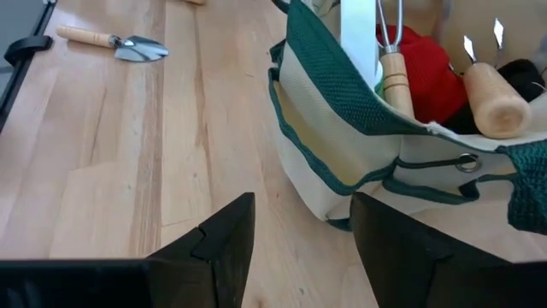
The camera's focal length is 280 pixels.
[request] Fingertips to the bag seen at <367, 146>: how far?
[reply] Around 0.041 meters to the bag seen at <367, 146>.
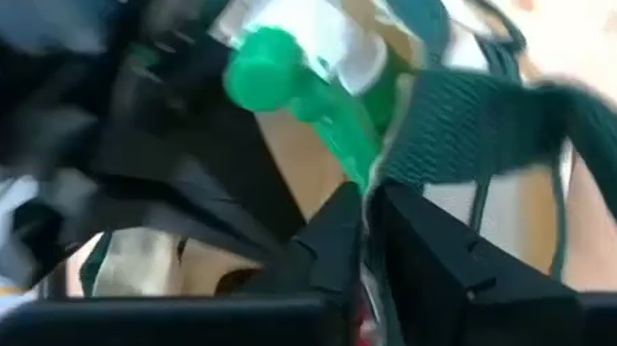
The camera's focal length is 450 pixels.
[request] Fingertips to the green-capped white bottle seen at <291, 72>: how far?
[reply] Around 0.037 meters to the green-capped white bottle seen at <291, 72>.
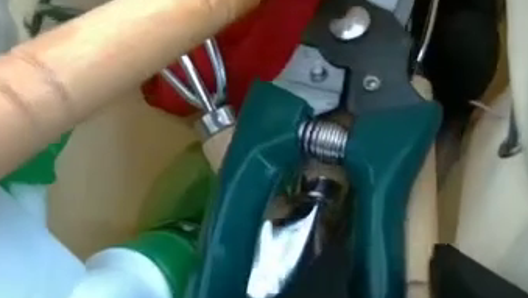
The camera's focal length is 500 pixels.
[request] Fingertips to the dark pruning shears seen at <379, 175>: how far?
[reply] Around 0.019 meters to the dark pruning shears seen at <379, 175>.
